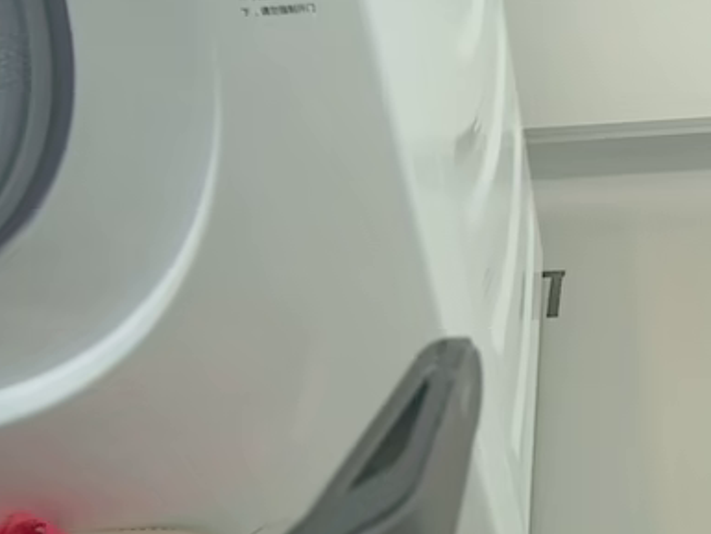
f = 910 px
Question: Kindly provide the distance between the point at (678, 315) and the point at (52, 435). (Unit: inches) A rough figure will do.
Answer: Around 21 inches.

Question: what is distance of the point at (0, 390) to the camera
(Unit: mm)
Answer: Around 524 millimetres.

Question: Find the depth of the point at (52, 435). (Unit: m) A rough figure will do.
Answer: Around 0.51 metres.

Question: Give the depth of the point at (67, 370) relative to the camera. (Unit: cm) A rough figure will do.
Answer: Around 50 centimetres.

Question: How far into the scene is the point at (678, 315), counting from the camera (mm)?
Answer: Around 815 millimetres.

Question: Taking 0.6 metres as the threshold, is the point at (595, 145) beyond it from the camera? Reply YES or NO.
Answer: YES.

